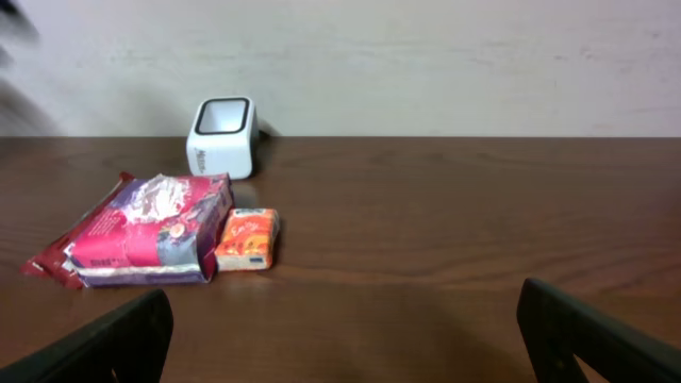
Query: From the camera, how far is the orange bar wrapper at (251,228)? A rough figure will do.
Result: 34 centimeters
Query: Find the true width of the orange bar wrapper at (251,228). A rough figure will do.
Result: 5 centimeters
